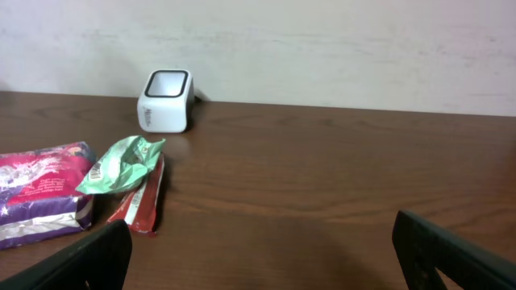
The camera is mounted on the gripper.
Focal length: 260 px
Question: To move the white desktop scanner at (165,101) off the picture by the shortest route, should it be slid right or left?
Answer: left

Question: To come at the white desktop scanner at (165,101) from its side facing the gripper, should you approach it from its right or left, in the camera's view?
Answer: right

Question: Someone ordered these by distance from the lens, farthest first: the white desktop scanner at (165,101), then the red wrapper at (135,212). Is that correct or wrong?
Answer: correct

